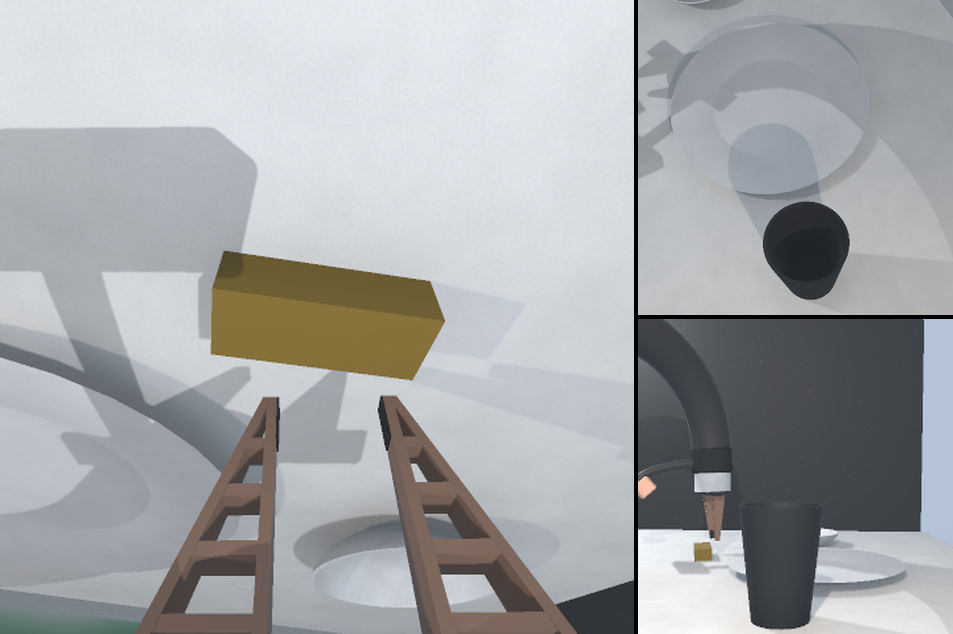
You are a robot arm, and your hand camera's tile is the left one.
Find the depth of the block at pixel (322, 316). Answer in centimeters. Use a full sentence. The photo places the block at pixel (322, 316) at a depth of 11.4 centimeters.
Which one is deeper in the image, the bowl at pixel (386, 571) or the plate at pixel (24, 463)? Use a full sentence. Looking at the plate at pixel (24, 463) and the bowl at pixel (386, 571), the one further back is the bowl.
Which is at a greater distance from the camera, point (151, 371) or point (526, 195)? Use a full sentence. Checking point (151, 371) against point (526, 195), the farther from the camera turns out to be point (151, 371).
how far the block at pixel (322, 316) from the plate at pixel (24, 463)
Answer in centimeters. Use a full sentence. The actual distance between the block at pixel (322, 316) and the plate at pixel (24, 463) is close to 19.6 centimeters.
For point (4, 206) and point (213, 398), which is farther from the camera? Use a full sentence. Between point (213, 398) and point (4, 206), the one that lies farther from the camera is point (213, 398).
If I'm looking through this camera, how far away is point (630, 485), in centimeters? Use a full sentence. Looking through the camera, point (630, 485) is about 22.1 centimeters away.
